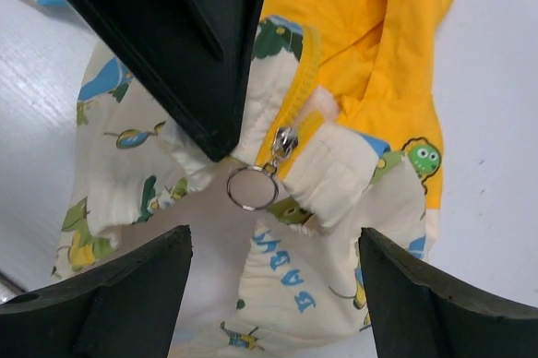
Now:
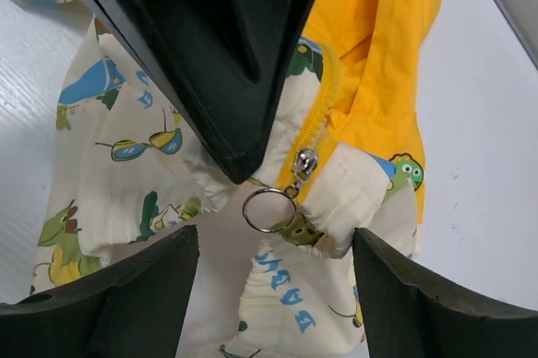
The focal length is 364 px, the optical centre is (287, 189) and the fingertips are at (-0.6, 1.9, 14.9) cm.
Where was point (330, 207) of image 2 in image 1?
[313, 184]
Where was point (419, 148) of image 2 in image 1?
[436, 131]
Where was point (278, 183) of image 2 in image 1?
[257, 161]
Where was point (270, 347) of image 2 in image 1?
[269, 325]
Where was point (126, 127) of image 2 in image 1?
[134, 118]
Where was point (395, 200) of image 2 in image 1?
[390, 179]
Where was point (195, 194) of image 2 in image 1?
[183, 175]
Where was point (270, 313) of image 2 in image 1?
[269, 292]
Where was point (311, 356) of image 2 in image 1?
[312, 336]
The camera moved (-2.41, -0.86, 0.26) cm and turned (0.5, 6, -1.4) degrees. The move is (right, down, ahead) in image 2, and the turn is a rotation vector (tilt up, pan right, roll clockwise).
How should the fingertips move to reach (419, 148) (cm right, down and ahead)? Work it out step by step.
Same point in image 1: (436, 131)
Lens distortion: small
Without the rotation = (436, 131) rotated by (-0.5, -6, 1.4) degrees = (394, 139)
Parallax in x = 394 - 419 = -25 px
Pixels from centre = 394 - 287 = 107 px
Depth = (focal length × move right - pixels from centre × move ahead) / parallax = (364 × (-2.41) - 107 × 0.26) / (-25) = (-877.24 - 27.82) / (-25) = -905.06 / (-25) = 36.2 cm
Right of the camera = (x - centre x) × depth / focal length = (419 - 287) × 36.2 / 364 = 13.1 cm
Down from the camera = (y - centre y) × depth / focal length = (148 - 189) × 36.2 / 364 = -4.1 cm
Offset = (right, down, depth) - fingertips = (13.1, -4.1, 36.2) - (-0.6, 1.9, 14.9) = (13.7, -6.0, 21.3) cm
Between the fingers? no
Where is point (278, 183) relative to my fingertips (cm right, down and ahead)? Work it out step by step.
Same point in image 1: (257, 161)
Lens distortion: small
Without the rotation = (257, 161) rotated by (-0.5, -6, 1.4) degrees = (219, 163)
Parallax in x = 219 - 278 = -59 px
Pixels from centre = 219 - 287 = -68 px
Depth = (focal length × move right - pixels from centre × move ahead) / parallax = (364 × (-2.41) - (-68) × 0.26) / (-59) = (-877.24 - (-17.68)) / (-59) = -859.56 / (-59) = 14.6 cm
Right of the camera = (x - centre x) × depth / focal length = (278 - 287) × 14.6 / 364 = -0.4 cm
Down from the camera = (y - centre y) × depth / focal length = (183 - 189) × 14.6 / 364 = -0.2 cm
Offset = (right, down, depth) - fingertips = (-0.4, -0.2, 14.6) - (-0.6, 1.9, 14.9) = (0.2, -2.1, -0.3) cm
Between the fingers? maybe
